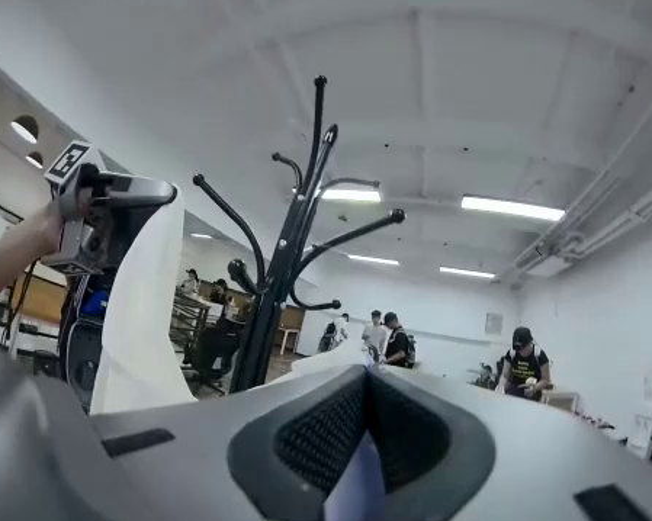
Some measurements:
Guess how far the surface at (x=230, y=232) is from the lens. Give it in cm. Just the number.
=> 373.8
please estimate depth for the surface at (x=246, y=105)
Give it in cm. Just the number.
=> 283.8
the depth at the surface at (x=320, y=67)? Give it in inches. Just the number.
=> 81.7
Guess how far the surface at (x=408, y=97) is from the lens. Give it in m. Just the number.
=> 2.052
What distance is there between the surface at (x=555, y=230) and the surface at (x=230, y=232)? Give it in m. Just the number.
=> 5.405
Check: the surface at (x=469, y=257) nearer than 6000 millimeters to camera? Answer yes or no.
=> yes
